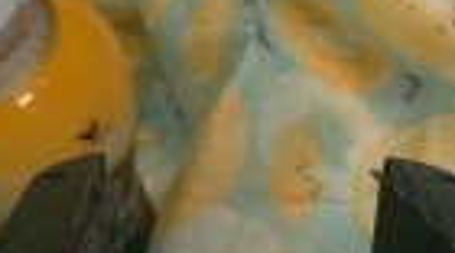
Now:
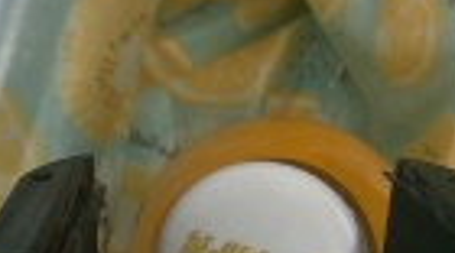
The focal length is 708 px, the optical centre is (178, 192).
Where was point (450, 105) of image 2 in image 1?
[226, 80]
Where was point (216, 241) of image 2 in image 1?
out of view
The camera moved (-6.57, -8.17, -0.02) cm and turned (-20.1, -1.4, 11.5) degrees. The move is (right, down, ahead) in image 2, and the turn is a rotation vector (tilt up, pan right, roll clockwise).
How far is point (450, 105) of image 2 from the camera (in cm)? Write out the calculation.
In image 1: (226, 80)
Lens distortion: small
Without the rotation = (226, 80) rotated by (20.1, 1.4, -11.5) degrees = (197, -211)
Disparity in y = -211 - 105 = -316 px
Pixels from centre = -211 - 192 = -403 px
Depth = (focal length * move down - pixels from centre * move ahead) / disparity = (708 * (-8.17) - (-403) * (-0.02)) / (-316) = (-5784.36 - 8.06) / (-316) = -5792.42 / (-316) = 18.3 cm
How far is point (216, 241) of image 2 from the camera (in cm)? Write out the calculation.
In image 1: out of view, so can't triangulate
Depth by eye: about 9.9 cm
